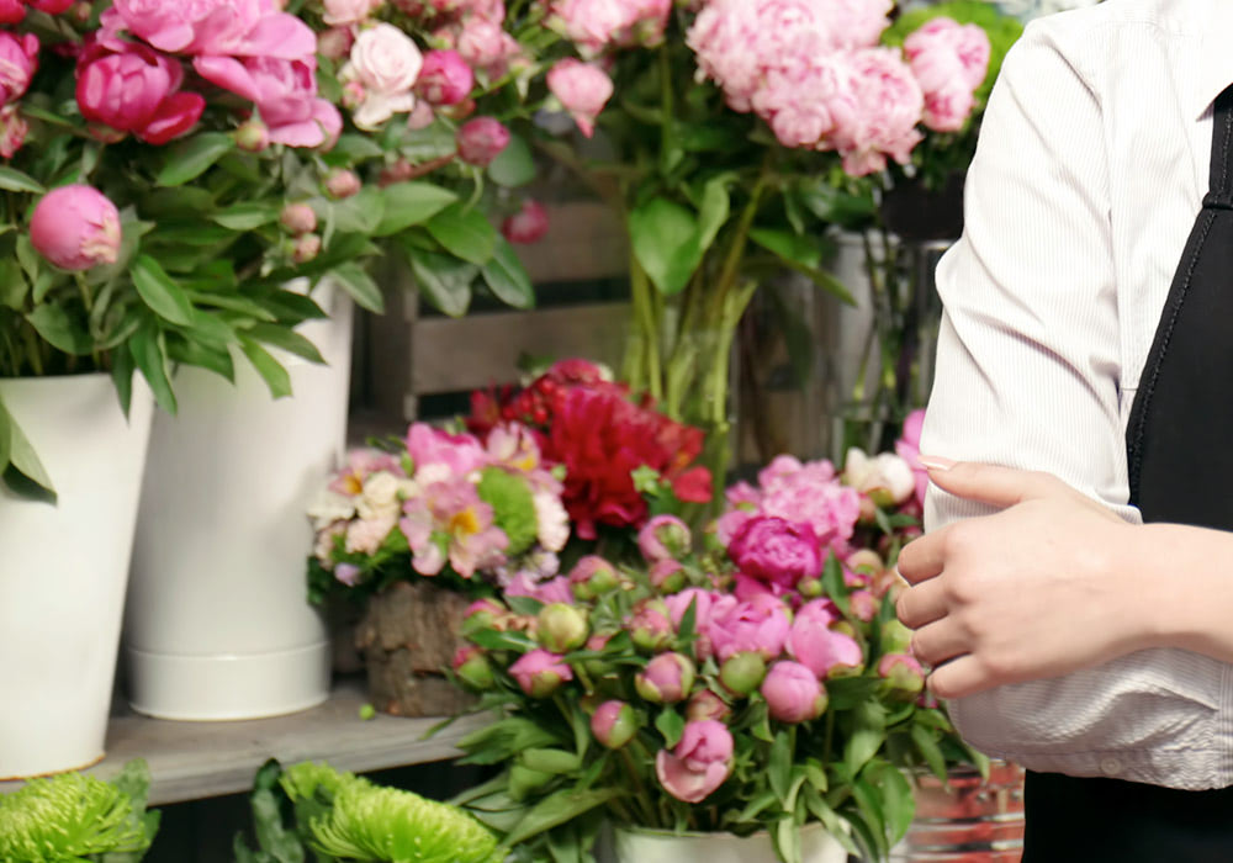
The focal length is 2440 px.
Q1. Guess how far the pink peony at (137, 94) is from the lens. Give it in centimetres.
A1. 180.2 cm

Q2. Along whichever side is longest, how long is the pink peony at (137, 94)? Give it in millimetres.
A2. 96 mm

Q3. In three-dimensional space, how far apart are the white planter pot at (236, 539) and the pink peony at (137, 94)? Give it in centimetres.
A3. 49.0 cm

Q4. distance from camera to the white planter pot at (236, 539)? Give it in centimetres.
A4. 215.0 cm

